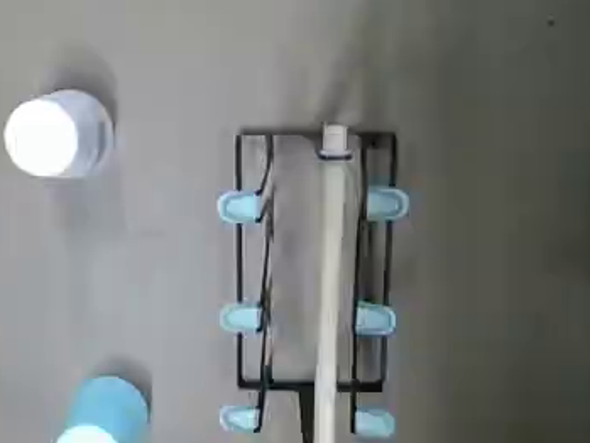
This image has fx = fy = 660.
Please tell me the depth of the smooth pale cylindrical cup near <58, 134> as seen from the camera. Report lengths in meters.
0.485 m
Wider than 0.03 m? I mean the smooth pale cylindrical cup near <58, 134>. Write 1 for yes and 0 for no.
1
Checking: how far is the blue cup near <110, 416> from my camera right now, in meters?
0.561 m
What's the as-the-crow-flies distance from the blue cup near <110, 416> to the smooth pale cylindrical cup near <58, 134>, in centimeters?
24.0 cm
